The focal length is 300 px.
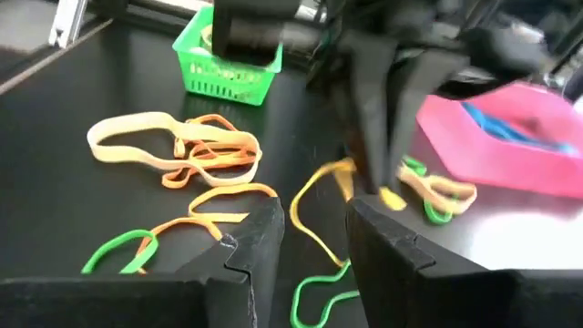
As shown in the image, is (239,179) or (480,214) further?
(480,214)

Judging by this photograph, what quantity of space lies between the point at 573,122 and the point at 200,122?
53.9 centimetres

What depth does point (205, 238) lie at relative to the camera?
216 millimetres

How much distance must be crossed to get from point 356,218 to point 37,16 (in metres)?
0.51

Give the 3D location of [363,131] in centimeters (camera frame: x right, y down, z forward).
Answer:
(3.7, -1.5, 15.2)

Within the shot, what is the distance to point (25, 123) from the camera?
25.3 cm

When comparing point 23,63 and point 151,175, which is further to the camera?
point 23,63

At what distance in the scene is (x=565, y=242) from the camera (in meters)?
0.32

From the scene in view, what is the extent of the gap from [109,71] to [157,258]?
251mm

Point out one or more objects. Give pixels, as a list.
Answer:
- band (310, 205)

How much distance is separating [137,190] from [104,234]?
1.65 inches

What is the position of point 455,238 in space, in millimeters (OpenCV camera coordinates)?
(158, 73, 281)

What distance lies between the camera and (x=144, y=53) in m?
0.39

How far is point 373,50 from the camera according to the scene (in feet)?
0.47

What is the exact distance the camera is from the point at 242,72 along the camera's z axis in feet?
1.05

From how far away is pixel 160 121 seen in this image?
0.920 feet

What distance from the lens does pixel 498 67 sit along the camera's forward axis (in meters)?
0.17
